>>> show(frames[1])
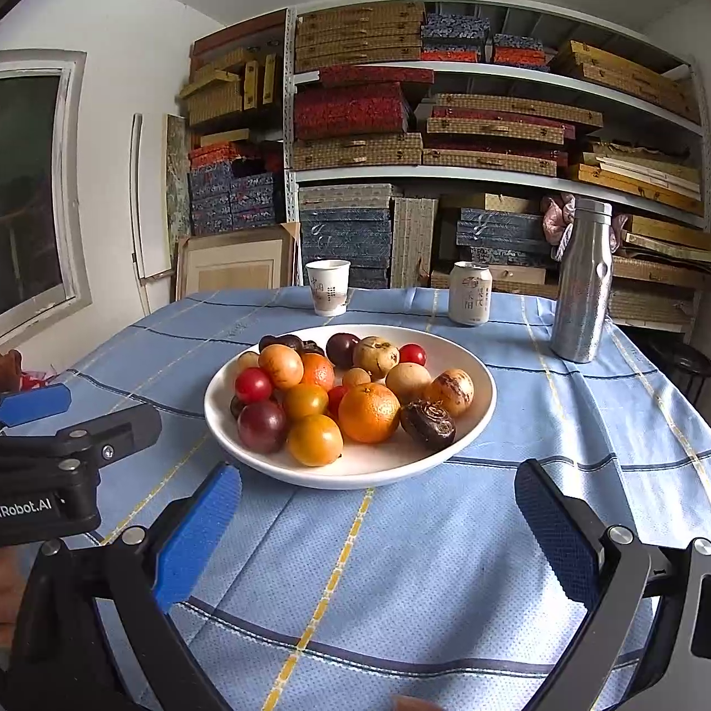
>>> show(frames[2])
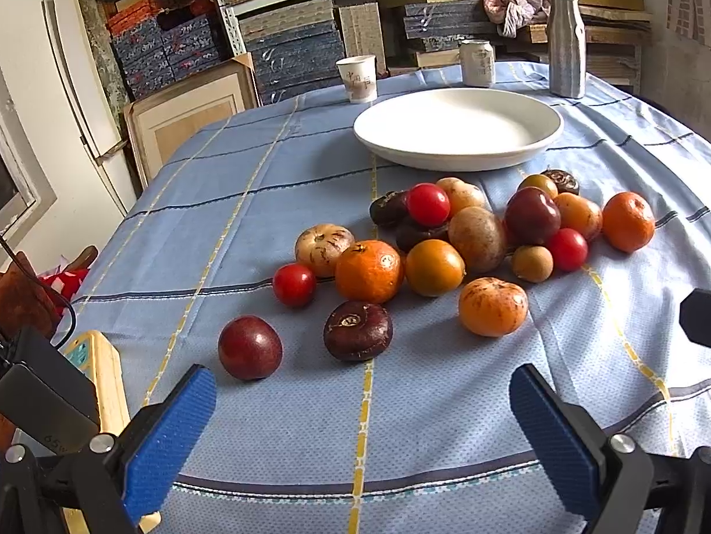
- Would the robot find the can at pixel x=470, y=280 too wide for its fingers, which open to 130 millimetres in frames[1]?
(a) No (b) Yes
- a
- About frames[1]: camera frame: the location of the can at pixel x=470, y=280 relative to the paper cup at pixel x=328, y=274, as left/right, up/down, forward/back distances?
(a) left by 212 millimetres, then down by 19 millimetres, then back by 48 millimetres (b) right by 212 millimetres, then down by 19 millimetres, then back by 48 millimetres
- b
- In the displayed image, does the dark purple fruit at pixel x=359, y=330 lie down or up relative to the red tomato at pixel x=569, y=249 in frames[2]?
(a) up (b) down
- b
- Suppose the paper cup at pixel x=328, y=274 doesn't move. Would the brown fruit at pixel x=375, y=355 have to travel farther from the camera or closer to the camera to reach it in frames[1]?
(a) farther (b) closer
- a
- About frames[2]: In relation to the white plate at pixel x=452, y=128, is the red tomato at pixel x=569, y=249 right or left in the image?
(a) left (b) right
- b
